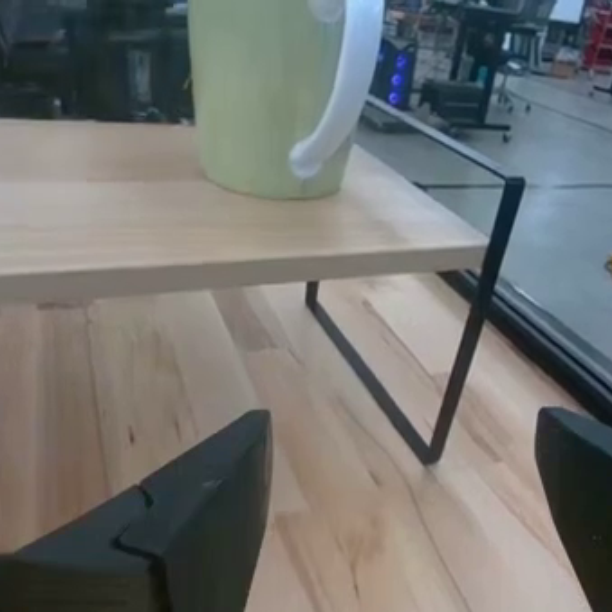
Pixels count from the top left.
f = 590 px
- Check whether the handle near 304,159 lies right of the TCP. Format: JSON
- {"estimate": false}
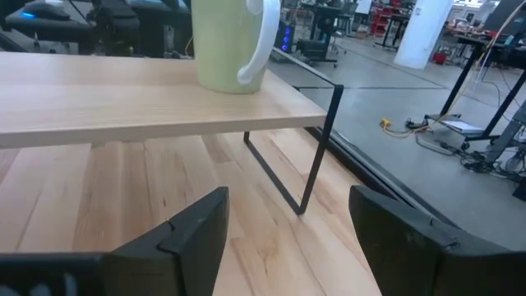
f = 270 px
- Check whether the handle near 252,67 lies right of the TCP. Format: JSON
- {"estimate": false}
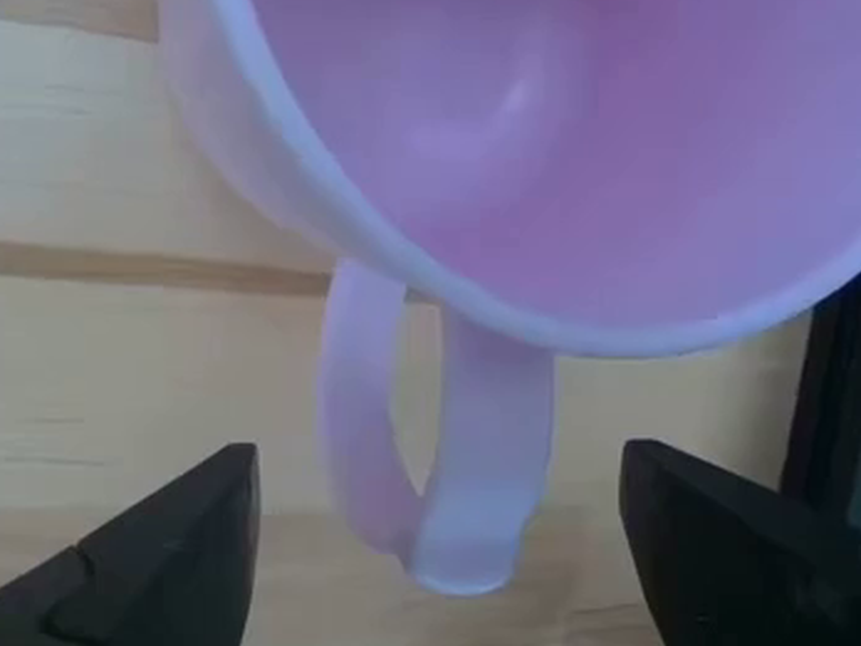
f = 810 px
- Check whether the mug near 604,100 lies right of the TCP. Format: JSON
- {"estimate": true}
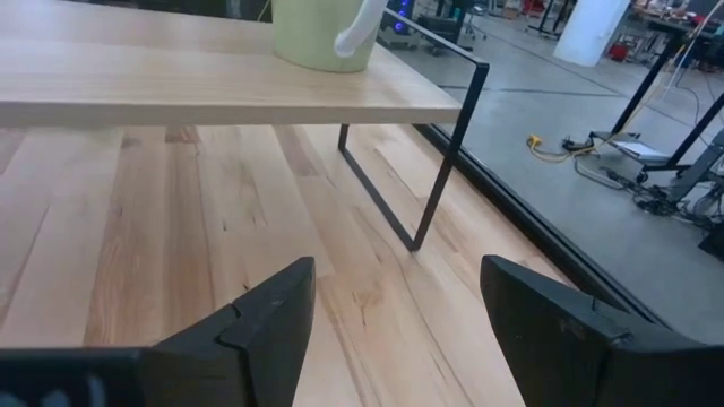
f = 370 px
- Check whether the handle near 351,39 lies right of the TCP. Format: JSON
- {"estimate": false}
